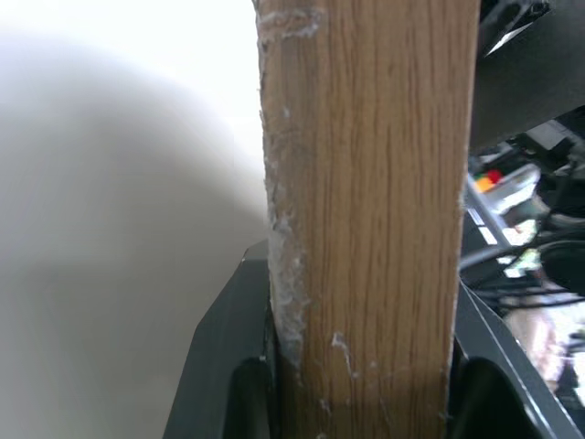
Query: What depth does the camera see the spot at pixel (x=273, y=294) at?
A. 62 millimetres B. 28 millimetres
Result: A
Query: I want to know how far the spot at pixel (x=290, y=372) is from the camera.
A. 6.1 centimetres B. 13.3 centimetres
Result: A
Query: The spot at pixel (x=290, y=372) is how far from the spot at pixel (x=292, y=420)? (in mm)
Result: 9 millimetres
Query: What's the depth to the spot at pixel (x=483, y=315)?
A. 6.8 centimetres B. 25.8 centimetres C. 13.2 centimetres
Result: A
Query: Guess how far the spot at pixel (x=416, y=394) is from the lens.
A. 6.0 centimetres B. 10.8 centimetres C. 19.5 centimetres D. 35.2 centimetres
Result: A
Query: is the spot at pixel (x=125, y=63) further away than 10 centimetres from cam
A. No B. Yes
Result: B
